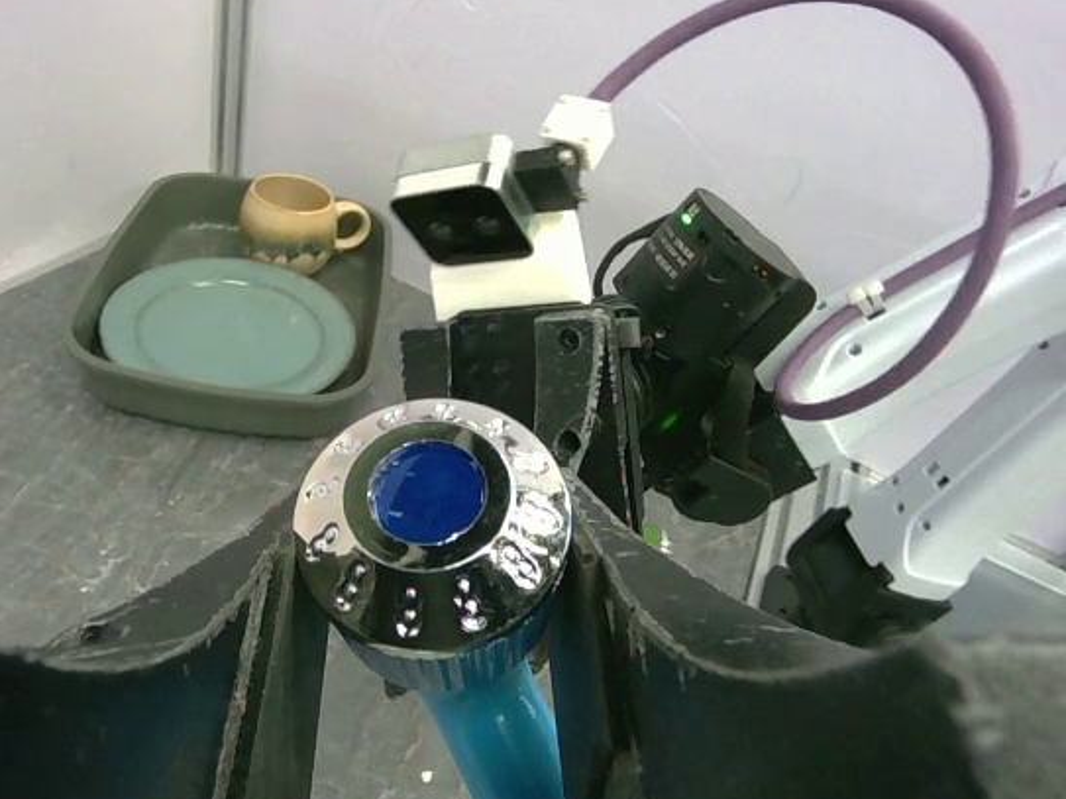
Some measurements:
Q1. which is nearer, the round teal plate at (x=244, y=324) or the dark green rectangular tray at (x=183, y=220)
A1. The round teal plate.

Q2. What's the minimum gripper opening that fits around the glazed tan mug at (x=291, y=213)?
A2. About 13.4 cm.

Q3. distance camera the glazed tan mug at (x=291, y=213)
A3. About 74.7 cm.

